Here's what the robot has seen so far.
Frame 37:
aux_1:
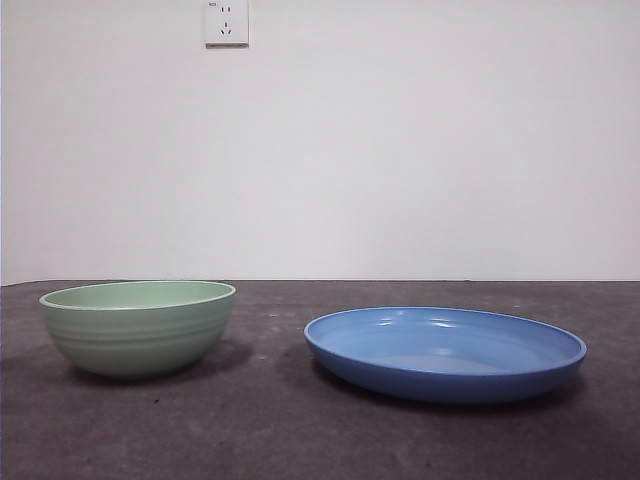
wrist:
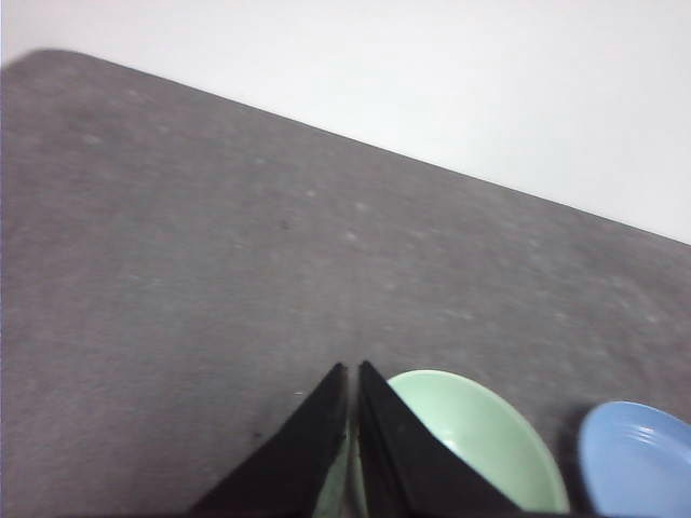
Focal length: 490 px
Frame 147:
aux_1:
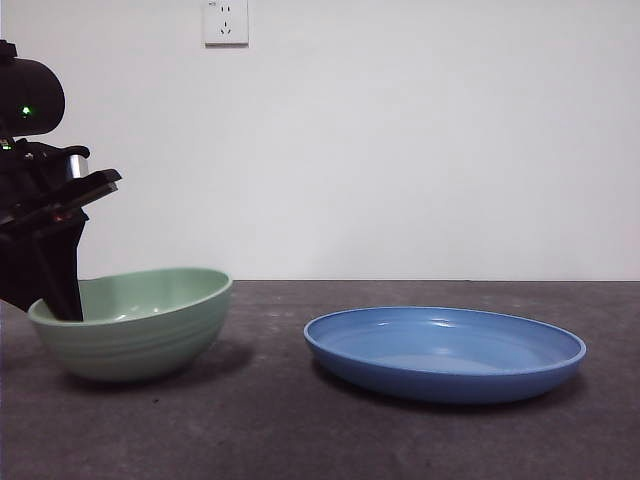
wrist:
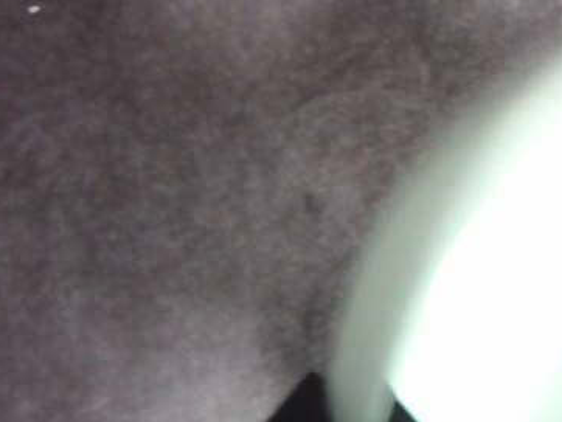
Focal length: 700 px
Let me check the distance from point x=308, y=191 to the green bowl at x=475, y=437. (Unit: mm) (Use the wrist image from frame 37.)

350

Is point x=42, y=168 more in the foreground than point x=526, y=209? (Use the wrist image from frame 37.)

yep

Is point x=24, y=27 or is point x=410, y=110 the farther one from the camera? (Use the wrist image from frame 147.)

point x=410, y=110

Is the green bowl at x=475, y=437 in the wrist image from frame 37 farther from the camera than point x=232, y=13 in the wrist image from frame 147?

yep

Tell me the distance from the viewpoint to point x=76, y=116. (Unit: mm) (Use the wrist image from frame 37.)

541

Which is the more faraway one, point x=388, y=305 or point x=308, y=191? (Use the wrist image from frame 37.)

point x=308, y=191

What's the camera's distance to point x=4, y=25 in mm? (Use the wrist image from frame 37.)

625

